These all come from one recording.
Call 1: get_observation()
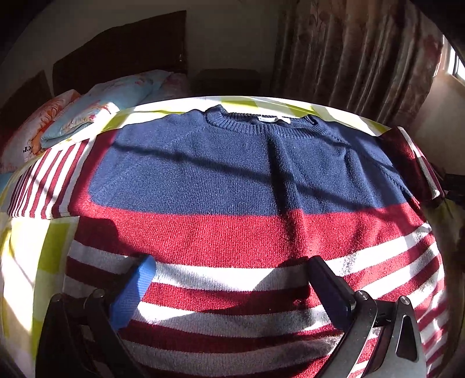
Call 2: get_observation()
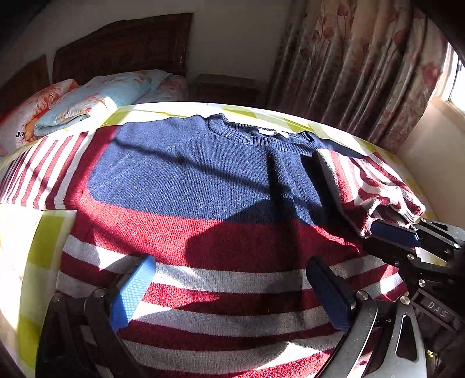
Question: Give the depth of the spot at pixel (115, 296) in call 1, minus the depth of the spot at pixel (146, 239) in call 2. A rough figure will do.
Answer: -55mm

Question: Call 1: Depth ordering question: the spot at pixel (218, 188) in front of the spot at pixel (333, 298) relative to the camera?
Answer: no

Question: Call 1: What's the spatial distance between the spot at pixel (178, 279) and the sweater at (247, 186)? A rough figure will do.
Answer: approx. 89mm

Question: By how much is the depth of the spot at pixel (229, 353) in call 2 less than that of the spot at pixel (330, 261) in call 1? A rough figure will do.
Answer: 30mm

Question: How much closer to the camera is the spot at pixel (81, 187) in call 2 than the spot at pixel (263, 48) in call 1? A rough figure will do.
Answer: 917mm

